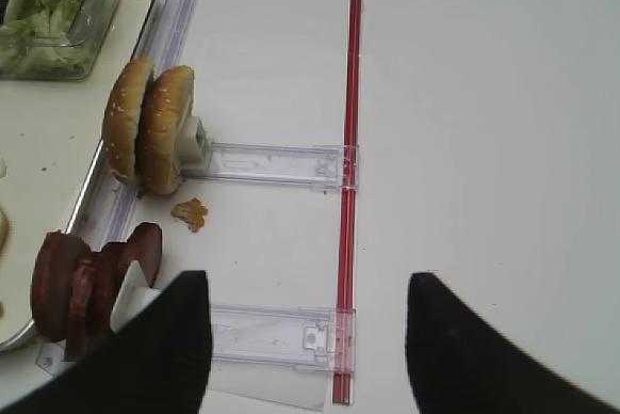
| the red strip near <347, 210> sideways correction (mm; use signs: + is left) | -30 |
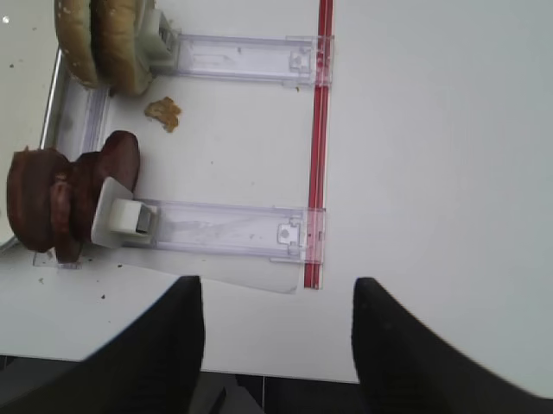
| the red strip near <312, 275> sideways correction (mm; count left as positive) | -24 |
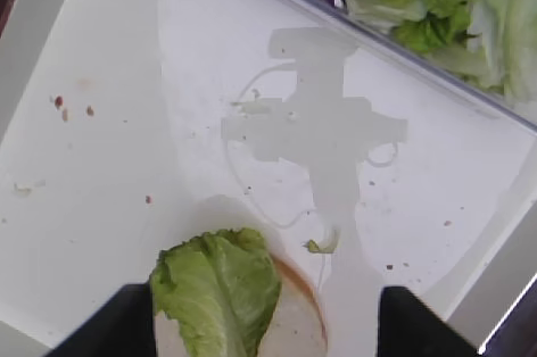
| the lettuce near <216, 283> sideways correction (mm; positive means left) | +21 |
